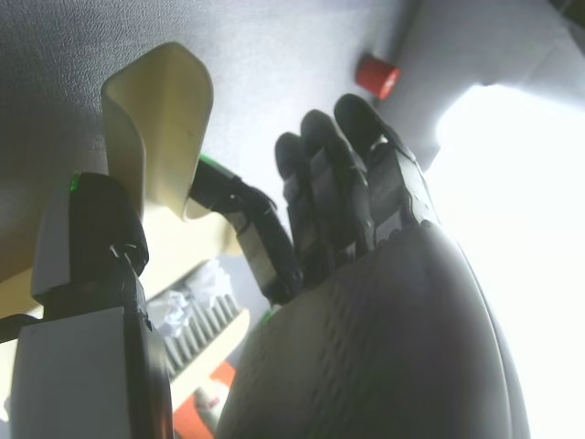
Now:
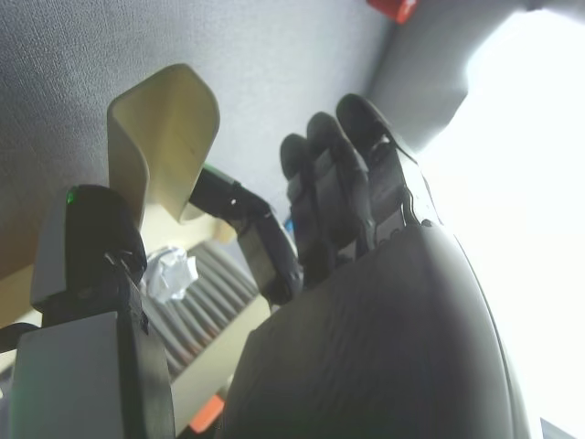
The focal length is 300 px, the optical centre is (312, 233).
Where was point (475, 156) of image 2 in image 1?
[452, 197]
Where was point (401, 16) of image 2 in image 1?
[383, 93]
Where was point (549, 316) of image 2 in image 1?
[535, 337]
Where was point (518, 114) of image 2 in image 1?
[484, 163]
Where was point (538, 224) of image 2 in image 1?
[513, 253]
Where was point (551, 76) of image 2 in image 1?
[506, 134]
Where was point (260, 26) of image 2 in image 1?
[274, 118]
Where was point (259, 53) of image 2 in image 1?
[272, 136]
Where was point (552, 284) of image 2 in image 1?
[533, 306]
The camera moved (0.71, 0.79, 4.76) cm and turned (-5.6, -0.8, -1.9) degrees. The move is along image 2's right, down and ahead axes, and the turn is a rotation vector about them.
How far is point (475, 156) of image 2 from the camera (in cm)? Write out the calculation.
Match in image 1: (452, 197)
Lens distortion: small
With the camera's turn undone = (452, 197) rotated by (5.6, 0.8, 1.9) degrees = (461, 171)
Shift in y = 171 - 156 = 15 px
Pixels from centre = 171 - 233 = -62 px
Depth = (focal length × move down - pixels from centre × move ahead) / shift = (300 × 0.79 - (-62) × 4.76) / 15 = (237 - (-295.12)) / 15 = 532.12 / 15 = 35.5 cm
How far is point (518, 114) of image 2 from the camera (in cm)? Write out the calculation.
Match in image 1: (484, 163)
Lens distortion: small
With the camera's turn undone = (484, 163) rotated by (5.6, 0.8, 1.9) degrees = (497, 137)
Shift in y = 137 - 114 = 23 px
Pixels from centre = 137 - 233 = -96 px
Depth = (focal length × move down - pixels from centre × move ahead) / shift = (300 × 0.79 - (-96) × 4.76) / 23 = (237 - (-456.96)) / 23 = 693.96 / 23 = 30.2 cm
